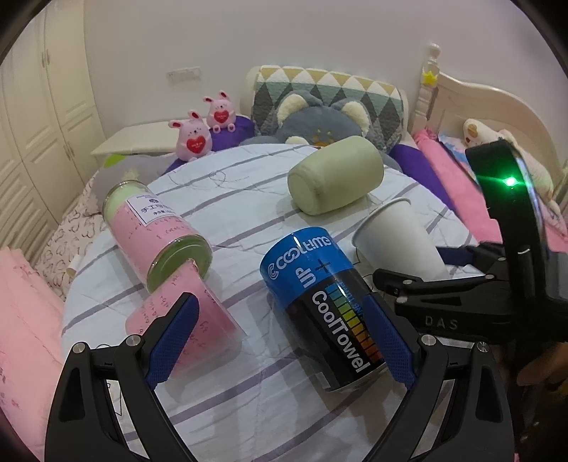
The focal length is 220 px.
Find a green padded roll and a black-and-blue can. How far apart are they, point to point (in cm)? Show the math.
Green padded roll: at (336, 175), depth: about 21.9 cm
Black-and-blue can: at (314, 283), depth: about 13.1 cm
Gap across the image: about 9.8 cm
Depth gap = 21.9 - 13.1 = 8.8 cm
Straight-line distance = sqrt(gap across the image^2 + depth gap^2) = sqrt(9.8^2 + 8.8^2) = 13.2 cm
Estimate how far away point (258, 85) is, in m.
0.79
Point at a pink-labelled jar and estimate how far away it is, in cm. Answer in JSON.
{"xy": [156, 241], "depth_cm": 14.0}
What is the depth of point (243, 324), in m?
0.17
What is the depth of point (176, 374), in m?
0.12
